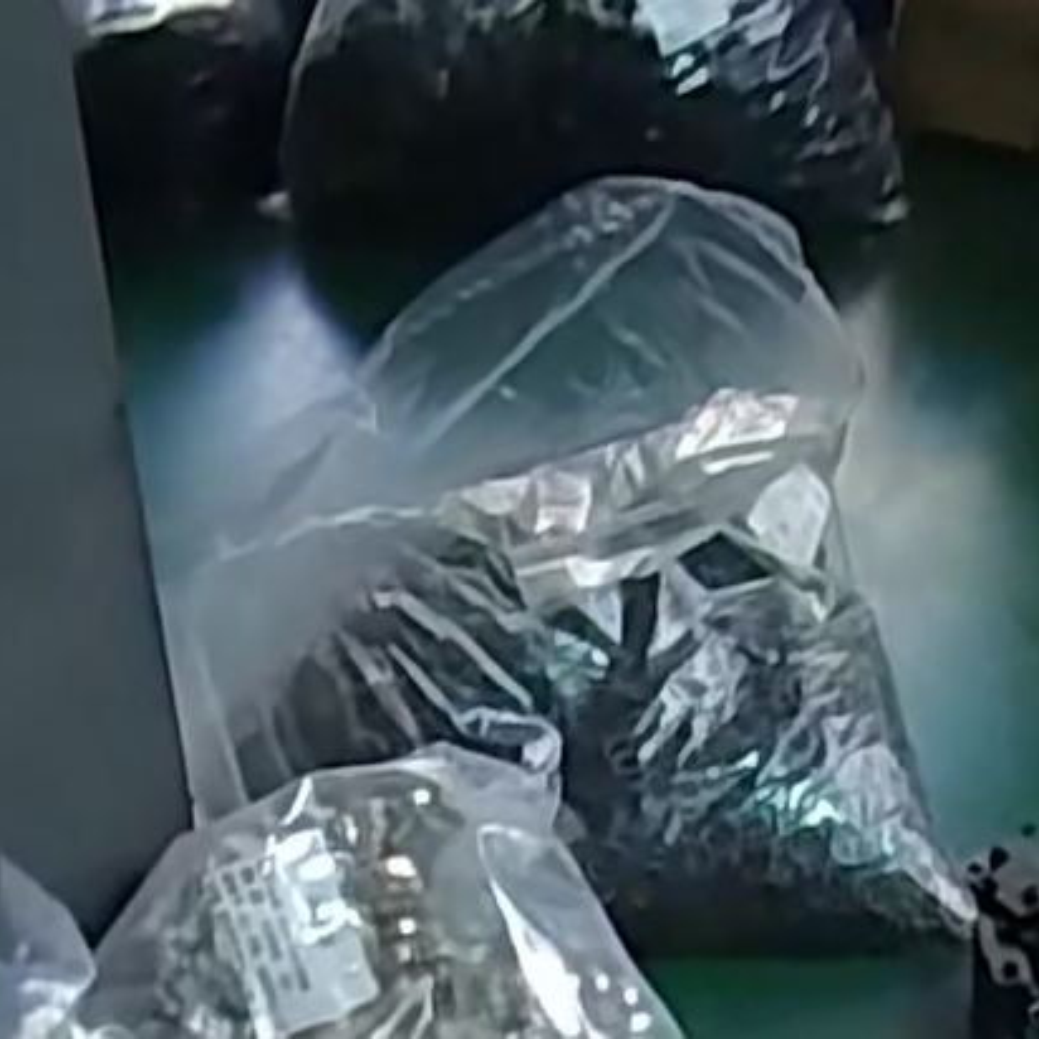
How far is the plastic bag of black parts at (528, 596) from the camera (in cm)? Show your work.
Endpoints: (194, 612), (872, 612)
Real size ≈ 17.5 cm
Apparent size = 872 - 194 = 678 px
Focal length ≈ 1810 px
Distance from the camera = focal length × real size / apparent size = 1810 × 17.5 / 678 = 46.7 cm
